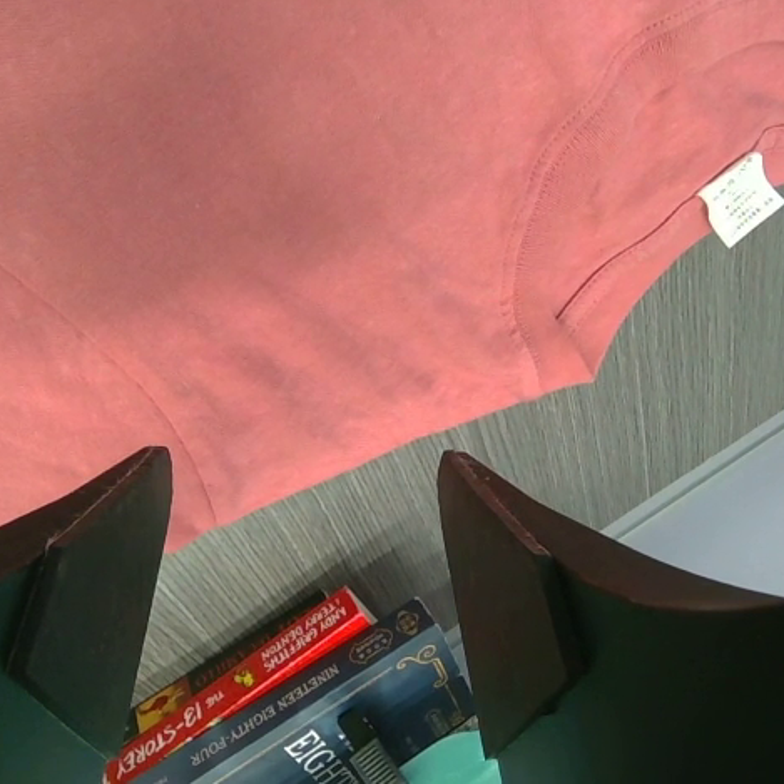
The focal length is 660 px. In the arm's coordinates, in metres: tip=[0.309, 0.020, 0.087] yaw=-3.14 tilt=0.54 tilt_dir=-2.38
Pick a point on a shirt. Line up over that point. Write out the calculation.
Shirt: pixel (194, 199)
Where the gripper would land: (215, 339)
Offset right in the picture ≈ -0.004 m
Offset up in the picture ≈ 0.044 m
Picture right, in the arm's axes = (cos(yaw), sin(yaw)) = (cos(-3.14), sin(-3.14)) = (-1.000, -0.002)
Picture up, in the arm's axes = (-sin(yaw), cos(yaw)) = (0.002, -1.000)
Move = offset right × picture right + offset up × picture up = -0.004 × (-1.000, -0.002) + 0.044 × (0.002, -1.000) = (0.004, -0.044) m
Goal = tip + move = (0.309, 0.020) + (0.004, -0.044) = (0.313, -0.024) m
Length of the move = √(0.004² + (-0.044)²) = 0.044 m
Lined up already (within 0.02 m)? 0.044 ≥ 0.02, so no
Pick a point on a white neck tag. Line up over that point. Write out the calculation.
White neck tag: pixel (743, 199)
Where the gripper would land: (215, 339)
Offset right in the picture ≈ 0.206 m
Offset up in the picture ≈ 0.031 m
Picture right, in the arm's axes = (cos(yaw), sin(yaw)) = (cos(-3.14), sin(-3.14)) = (-1.000, -0.002)
Picture up, in the arm's axes = (-sin(yaw), cos(yaw)) = (0.002, -1.000)
Move = offset right × picture right + offset up × picture up = 0.206 × (-1.000, -0.002) + 0.031 × (0.002, -1.000) = (-0.206, -0.031) m
Goal = tip + move = (0.309, 0.020) + (-0.206, -0.031) = (0.103, -0.011) m
Length of the move = √((-0.206)² + (-0.031)²) = 0.208 m
Lined up already (within 0.02 m)? 0.208 ≥ 0.02, so no
